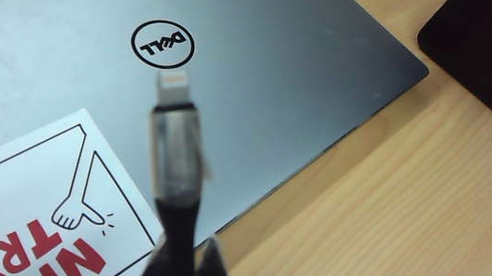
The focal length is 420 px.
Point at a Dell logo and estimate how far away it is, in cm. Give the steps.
Pixel: (161, 42)
Edges: (131, 44), (193, 44)
Size in the image = 193 - 131 = 62 px
True size: about 4.0 cm
Distance from the camera = focal length * true size / size in the image = 420 * 4.0 / 62 = 27.1 cm
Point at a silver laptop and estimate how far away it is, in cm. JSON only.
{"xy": [49, 30], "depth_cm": 25.6}
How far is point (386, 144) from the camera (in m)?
0.289
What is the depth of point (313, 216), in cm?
24.6
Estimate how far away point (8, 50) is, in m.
0.241
